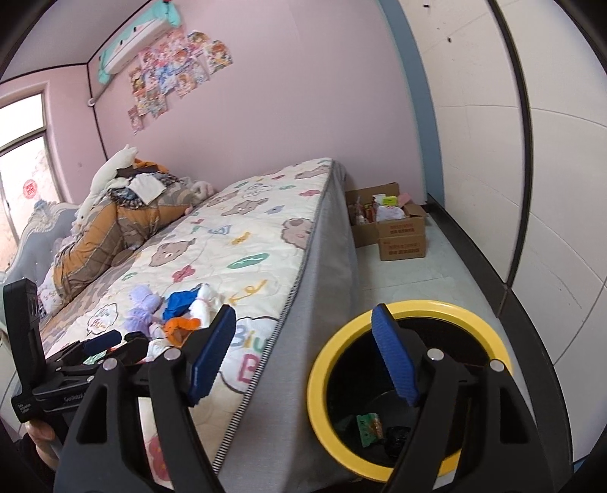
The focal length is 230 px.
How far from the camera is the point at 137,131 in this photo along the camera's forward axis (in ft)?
5.343

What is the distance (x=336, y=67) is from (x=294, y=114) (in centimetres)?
46.9

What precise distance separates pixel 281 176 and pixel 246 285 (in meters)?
1.104

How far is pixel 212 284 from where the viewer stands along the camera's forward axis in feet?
1.603

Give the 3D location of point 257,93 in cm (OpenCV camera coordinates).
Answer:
(-35.2, -111.8, 141.6)

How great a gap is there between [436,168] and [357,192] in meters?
0.616

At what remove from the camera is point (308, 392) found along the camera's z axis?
0.835ft

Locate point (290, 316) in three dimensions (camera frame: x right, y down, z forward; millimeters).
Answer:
(-24, 121, 387)

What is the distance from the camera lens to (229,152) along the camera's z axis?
1.685m

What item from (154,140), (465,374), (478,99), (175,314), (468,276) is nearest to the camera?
(465,374)

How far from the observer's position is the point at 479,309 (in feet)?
2.641

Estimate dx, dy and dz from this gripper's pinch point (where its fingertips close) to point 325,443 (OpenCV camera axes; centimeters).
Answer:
(2.2, 18.1, 5.9)

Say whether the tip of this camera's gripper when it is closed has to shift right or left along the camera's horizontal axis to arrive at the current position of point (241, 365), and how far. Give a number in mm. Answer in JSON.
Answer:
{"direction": "left", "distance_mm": 90}

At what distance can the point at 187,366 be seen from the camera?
70 millimetres

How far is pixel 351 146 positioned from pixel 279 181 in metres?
0.630

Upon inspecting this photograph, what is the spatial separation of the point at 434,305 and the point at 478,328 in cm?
8.4

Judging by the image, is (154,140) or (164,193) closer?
(164,193)

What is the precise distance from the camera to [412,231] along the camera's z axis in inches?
46.96

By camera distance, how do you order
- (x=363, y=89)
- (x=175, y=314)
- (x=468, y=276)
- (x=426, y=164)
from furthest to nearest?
(x=426, y=164), (x=363, y=89), (x=468, y=276), (x=175, y=314)

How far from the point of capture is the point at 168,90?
1.411 m

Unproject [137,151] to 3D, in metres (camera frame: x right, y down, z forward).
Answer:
(-1.387, -0.785, 1.435)

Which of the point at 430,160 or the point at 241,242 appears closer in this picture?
the point at 241,242

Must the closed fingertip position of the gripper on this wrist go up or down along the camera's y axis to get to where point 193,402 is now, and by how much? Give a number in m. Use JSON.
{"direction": "down", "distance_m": 0.018}

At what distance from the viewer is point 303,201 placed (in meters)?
0.849

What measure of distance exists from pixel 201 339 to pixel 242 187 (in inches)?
61.25

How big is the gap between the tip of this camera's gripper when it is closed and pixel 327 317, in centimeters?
29.9

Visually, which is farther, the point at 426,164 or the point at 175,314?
the point at 426,164
